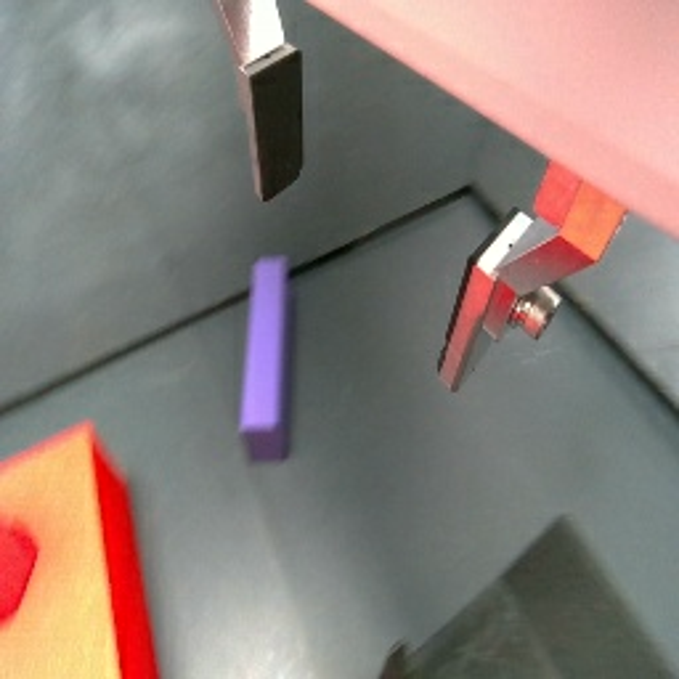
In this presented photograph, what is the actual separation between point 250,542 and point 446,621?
10.7 centimetres

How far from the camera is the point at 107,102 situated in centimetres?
26.6

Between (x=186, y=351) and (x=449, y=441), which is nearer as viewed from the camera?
(x=449, y=441)

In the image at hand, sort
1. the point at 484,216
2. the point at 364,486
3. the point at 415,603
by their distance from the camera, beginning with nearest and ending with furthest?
the point at 415,603, the point at 364,486, the point at 484,216

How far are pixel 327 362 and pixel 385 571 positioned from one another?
0.358 ft

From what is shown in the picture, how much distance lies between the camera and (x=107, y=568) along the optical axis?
175mm

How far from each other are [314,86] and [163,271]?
0.151 metres

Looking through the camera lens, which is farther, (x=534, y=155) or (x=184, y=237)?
(x=534, y=155)

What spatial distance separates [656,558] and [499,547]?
0.083 meters

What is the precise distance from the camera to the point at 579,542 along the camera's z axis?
0.189 metres

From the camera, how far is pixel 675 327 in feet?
0.854

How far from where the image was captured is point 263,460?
0.812ft

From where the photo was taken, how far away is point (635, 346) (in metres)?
0.272

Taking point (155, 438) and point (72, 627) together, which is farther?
point (155, 438)

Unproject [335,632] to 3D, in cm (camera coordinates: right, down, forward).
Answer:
(0.2, 10.8, 20.5)

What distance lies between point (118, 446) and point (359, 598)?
0.528 ft

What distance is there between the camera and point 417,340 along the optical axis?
0.293 metres

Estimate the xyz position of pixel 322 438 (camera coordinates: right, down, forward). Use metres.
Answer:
(-0.006, 0.045, 0.257)

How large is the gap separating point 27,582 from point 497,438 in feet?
0.805

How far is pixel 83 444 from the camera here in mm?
202

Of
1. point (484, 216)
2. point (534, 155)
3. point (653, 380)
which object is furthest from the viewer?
point (484, 216)

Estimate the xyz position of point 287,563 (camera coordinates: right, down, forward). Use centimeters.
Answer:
(-2.3, 8.9, 22.2)

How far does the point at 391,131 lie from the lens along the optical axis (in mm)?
334
